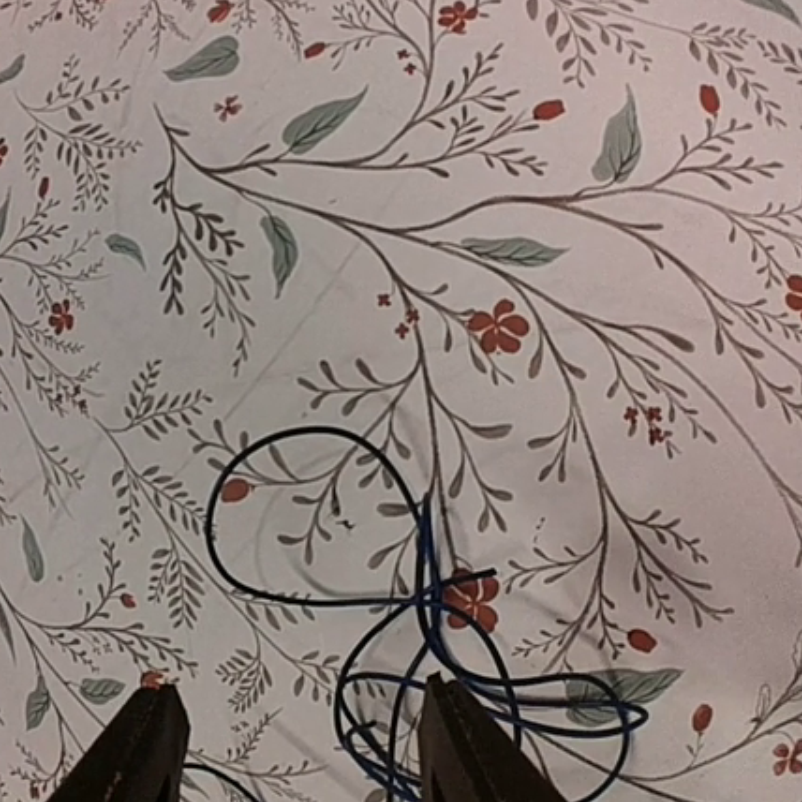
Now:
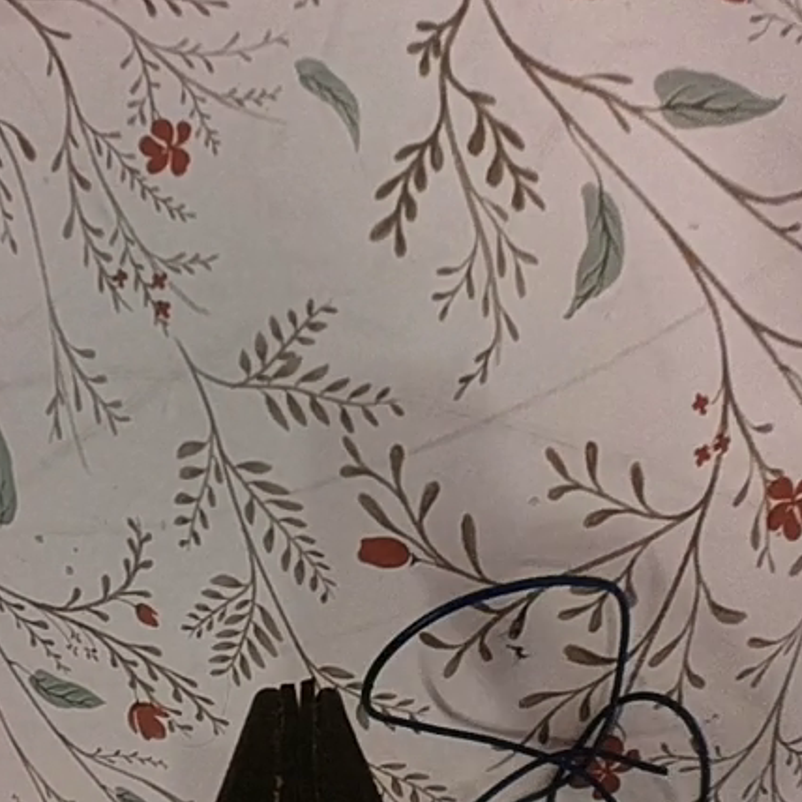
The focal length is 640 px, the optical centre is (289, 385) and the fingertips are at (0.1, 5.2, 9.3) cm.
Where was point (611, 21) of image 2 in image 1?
[250, 118]
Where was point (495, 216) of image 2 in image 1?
[220, 266]
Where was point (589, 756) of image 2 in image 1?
[442, 589]
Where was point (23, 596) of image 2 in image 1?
[61, 626]
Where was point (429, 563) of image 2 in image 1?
[262, 485]
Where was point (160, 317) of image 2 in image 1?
[82, 409]
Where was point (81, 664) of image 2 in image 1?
[104, 660]
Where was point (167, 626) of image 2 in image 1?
[141, 603]
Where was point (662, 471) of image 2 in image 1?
[378, 355]
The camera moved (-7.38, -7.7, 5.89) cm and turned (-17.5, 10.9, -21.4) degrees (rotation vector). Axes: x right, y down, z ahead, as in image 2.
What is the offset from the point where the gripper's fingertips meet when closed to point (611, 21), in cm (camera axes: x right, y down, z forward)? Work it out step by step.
In image 1: (250, 118)
Lens distortion: too large to triangulate
Depth ~ 11.2 cm
Right of the camera ~ 7.1 cm
Down from the camera ~ -8.0 cm
From the fingertips = (right, down, depth) - fingertips = (7.1, -8.0, 11.2) - (0.1, 5.2, 9.3) = (7.0, -13.2, 1.9) cm
Would the fingertips close on that exact spot? no
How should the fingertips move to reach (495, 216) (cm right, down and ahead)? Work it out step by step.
In image 1: (220, 266)
Lens distortion: noticeable, but triangulation still works here
With the camera's turn undone = (220, 266) rotated by (17.5, -10.9, 21.4) degrees = (176, -6)
Parallax in x = 176 - 495 = -319 px
Pixels from centre = 176 - 289 = -113 px
Depth = (focal length * move right - pixels from centre * move ahead) / parallax = (640 * (-7.38) - (-113) * 5.89) / (-319) = (-4723.2 - (-665.57)) / (-319) = -4057.63 / (-319) = 12.7 cm
Right of the camera ~ 4.3 cm
Down from the camera ~ -3.6 cm
From the fingertips = (right, down, depth) - fingertips = (4.3, -3.6, 12.7) - (0.1, 5.2, 9.3) = (4.2, -8.8, 3.4) cm
Would the fingertips close on that exact spot? no
